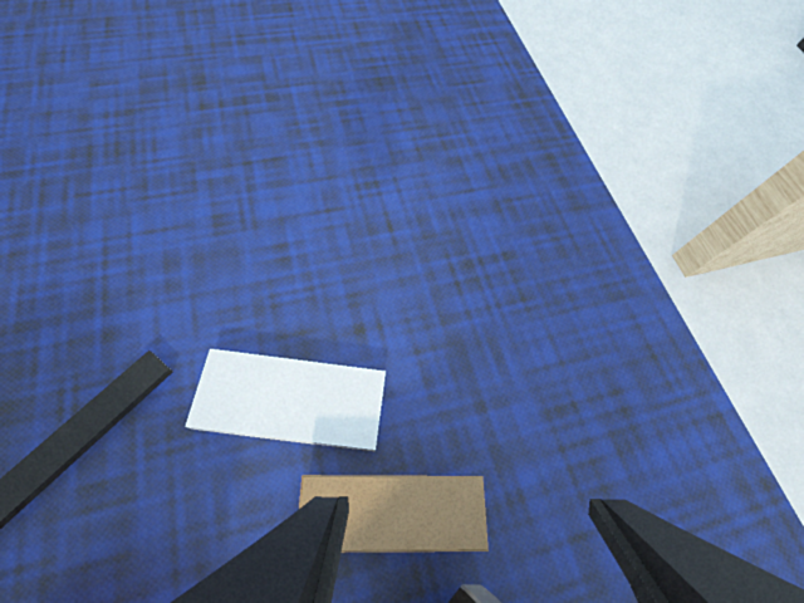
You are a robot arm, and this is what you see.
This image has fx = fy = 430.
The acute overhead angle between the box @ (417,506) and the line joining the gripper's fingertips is 0 degrees.
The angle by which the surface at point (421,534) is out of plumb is 90 degrees.
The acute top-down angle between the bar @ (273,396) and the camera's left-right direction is 6 degrees.
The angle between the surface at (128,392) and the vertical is 90 degrees.
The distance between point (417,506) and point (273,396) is 7.5 cm.
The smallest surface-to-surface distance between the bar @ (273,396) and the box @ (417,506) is 1.1 cm.
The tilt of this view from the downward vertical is 25 degrees.
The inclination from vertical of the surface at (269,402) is 90 degrees.
